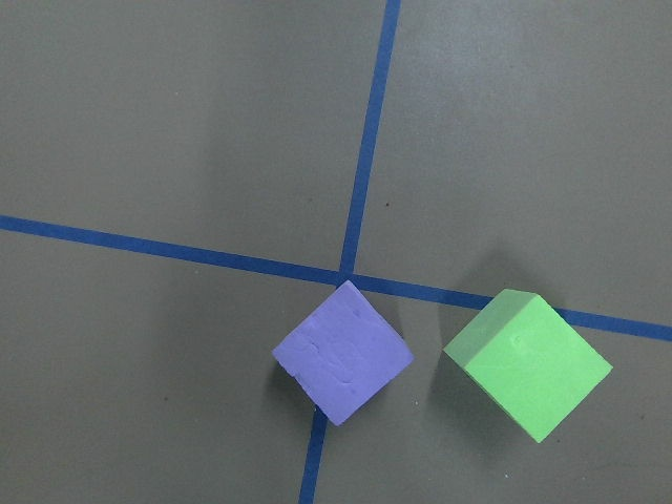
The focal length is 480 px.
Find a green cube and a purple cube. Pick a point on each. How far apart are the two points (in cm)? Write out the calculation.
Green cube: at (526, 362), depth ≈ 27.4 cm
Purple cube: at (341, 352), depth ≈ 28.1 cm
Difference across the image ≈ 10.5 cm
Depth difference = 28.1 - 27.4 = 0.7 cm
Distance = sqrt(difference across the image^2 + depth difference^2) = sqrt(10.5^2 + 0.7^2) = 10.5 cm
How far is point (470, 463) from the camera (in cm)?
33.2
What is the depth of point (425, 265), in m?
0.34
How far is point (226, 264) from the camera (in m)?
0.34
